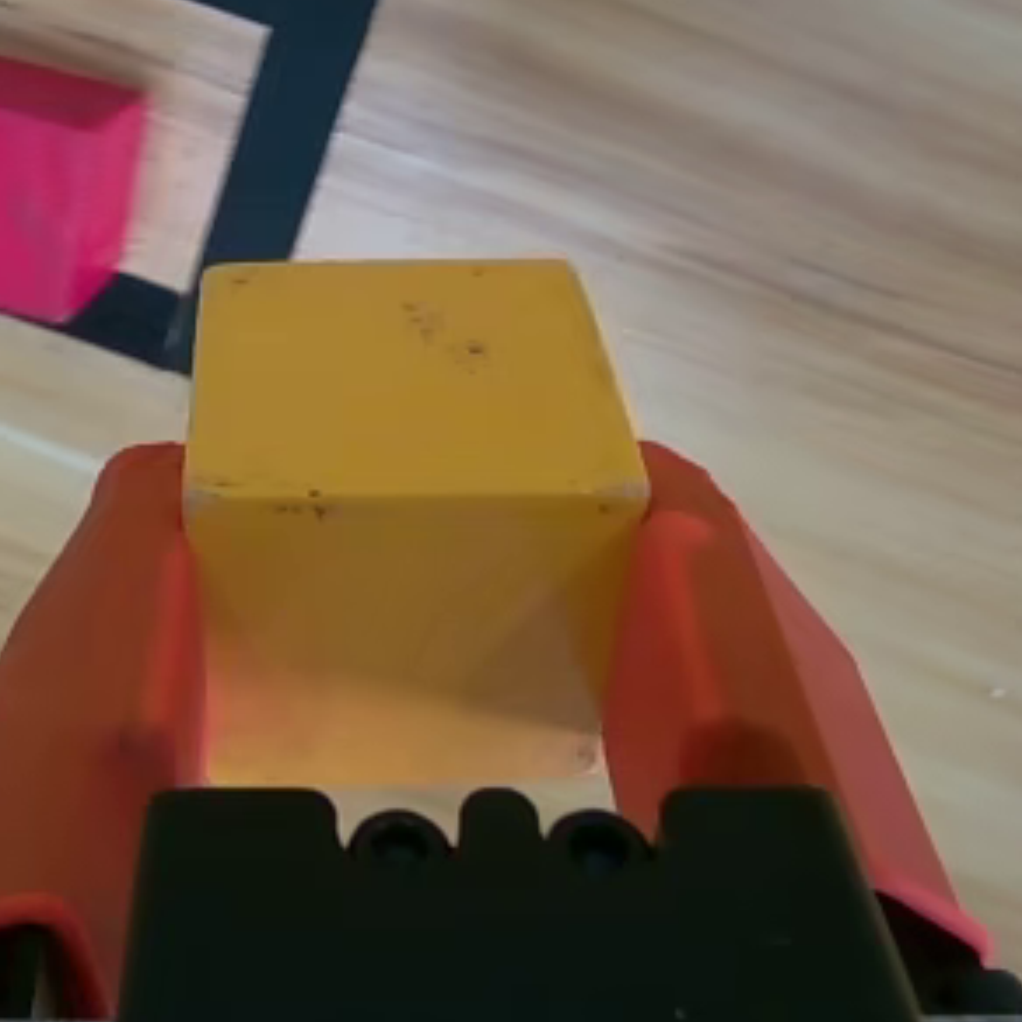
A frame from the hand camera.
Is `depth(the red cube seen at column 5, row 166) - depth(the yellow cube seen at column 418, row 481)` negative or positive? Positive
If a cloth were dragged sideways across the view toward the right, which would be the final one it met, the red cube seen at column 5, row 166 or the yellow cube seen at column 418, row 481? The yellow cube
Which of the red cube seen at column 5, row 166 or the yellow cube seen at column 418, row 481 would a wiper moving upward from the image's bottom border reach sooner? The yellow cube
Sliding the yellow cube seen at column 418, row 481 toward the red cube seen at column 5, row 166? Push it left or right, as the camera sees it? Left
